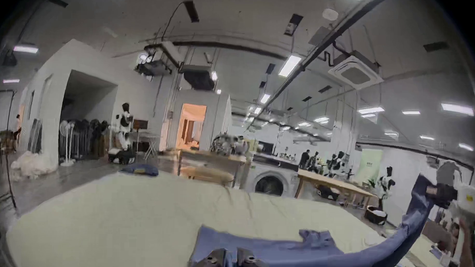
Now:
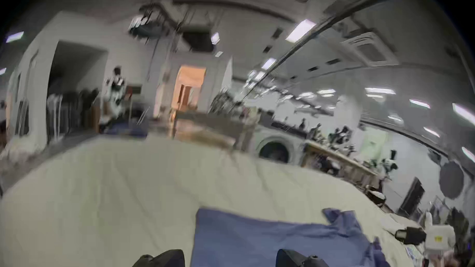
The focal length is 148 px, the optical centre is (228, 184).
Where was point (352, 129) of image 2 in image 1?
[348, 153]
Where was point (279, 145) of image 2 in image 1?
[273, 178]
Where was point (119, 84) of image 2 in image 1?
[127, 119]
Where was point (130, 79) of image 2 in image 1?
[137, 115]
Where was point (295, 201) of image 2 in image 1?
[276, 225]
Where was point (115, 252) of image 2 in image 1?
[143, 251]
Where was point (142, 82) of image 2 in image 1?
[149, 117]
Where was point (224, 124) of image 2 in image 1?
[224, 161]
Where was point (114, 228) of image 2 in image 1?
[142, 238]
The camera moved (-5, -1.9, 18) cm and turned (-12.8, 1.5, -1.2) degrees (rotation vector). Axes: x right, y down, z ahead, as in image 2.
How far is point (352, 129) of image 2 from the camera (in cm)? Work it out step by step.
Same point in image 1: (348, 153)
Lens distortion: too large to triangulate
Depth ≈ 475.5 cm
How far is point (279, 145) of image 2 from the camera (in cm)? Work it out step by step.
Same point in image 1: (273, 178)
Lens distortion: small
With the camera's turn undone = (273, 178) rotated by (12.8, -1.5, 1.2) degrees = (271, 145)
Shift in x = 271 − 279 = -8 px, too small to triangulate
Depth ≈ 146.6 cm
